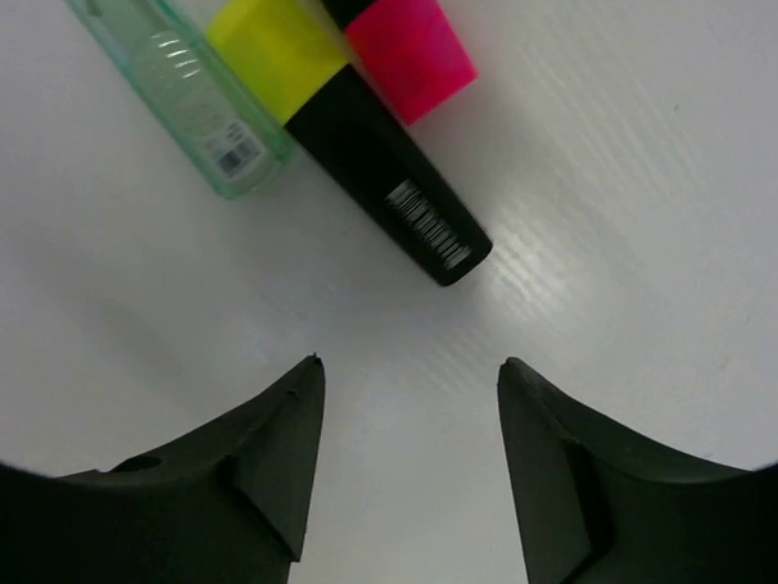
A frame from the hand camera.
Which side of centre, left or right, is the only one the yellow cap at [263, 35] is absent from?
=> right
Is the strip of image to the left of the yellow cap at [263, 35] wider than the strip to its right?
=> no
